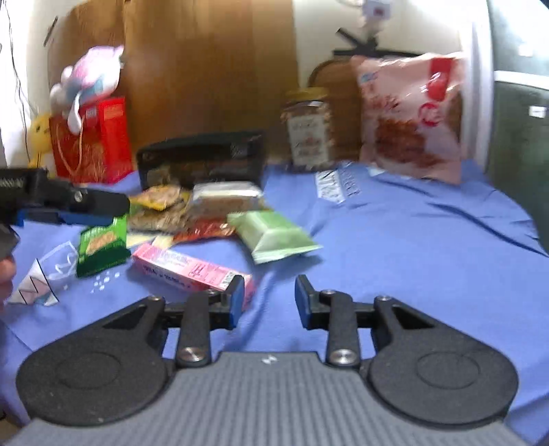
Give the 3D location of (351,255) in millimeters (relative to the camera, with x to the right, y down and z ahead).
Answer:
(77, 32, 223)

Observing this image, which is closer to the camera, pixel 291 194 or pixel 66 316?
pixel 66 316

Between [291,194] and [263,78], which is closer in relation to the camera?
[291,194]

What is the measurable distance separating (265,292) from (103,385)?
0.512 feet

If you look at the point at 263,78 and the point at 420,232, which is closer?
the point at 420,232

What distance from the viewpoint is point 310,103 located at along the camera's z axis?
418 millimetres

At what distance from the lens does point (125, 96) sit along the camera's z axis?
1.704 ft

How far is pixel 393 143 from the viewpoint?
39.7cm

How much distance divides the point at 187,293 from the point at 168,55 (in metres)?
0.533

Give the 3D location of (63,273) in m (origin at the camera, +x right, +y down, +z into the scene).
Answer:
(-0.235, 0.062, 0.221)

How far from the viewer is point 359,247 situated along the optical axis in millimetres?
233

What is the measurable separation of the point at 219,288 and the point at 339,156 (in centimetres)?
44.4

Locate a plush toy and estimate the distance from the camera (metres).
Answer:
(91, 75), 0.378 metres

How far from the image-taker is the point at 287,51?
1.451 feet

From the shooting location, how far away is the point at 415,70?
0.329 metres

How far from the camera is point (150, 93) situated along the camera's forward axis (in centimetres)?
51.4

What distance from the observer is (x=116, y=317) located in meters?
0.070

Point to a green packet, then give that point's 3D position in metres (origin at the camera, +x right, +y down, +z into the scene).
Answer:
[101,245], at (-0.178, 0.028, 0.233)

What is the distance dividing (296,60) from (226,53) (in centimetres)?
14.8

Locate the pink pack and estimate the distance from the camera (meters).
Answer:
(192, 269), 0.197 meters
